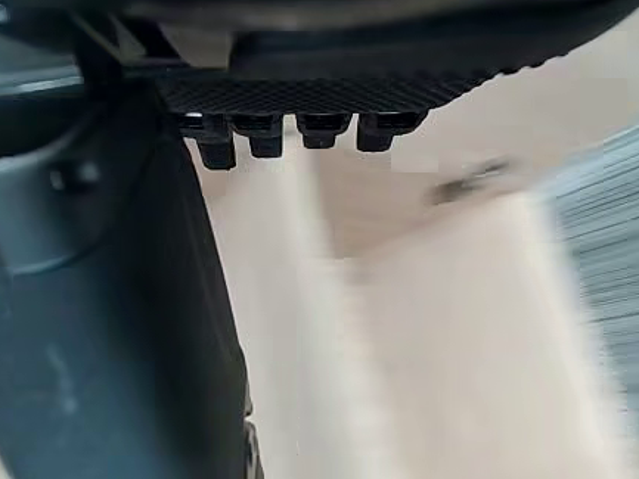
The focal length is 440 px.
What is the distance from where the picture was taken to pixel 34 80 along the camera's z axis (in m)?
0.051

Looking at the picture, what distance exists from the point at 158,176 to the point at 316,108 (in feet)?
0.120

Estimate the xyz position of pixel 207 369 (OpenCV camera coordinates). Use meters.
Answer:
(-0.017, 0.020, 0.067)

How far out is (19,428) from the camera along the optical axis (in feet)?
0.186

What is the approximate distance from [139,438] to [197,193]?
0.117 ft

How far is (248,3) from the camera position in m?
0.049

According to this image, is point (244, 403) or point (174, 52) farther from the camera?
point (244, 403)

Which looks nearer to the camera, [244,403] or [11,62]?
[11,62]

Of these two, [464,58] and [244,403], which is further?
[244,403]

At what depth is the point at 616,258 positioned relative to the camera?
0.601 m

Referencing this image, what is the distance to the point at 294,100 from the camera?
0.258ft

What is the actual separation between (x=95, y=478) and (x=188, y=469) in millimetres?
13

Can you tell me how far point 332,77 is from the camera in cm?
6.6

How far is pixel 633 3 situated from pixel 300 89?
0.160ft

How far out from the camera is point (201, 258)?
6.6 centimetres

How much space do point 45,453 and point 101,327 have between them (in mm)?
22

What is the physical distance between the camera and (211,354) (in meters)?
0.067

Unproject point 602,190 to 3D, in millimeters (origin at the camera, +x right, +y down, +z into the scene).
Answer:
(380, -65, 618)

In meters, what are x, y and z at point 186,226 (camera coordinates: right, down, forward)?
(-0.019, -0.002, 0.062)

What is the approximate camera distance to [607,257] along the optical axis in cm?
60.9
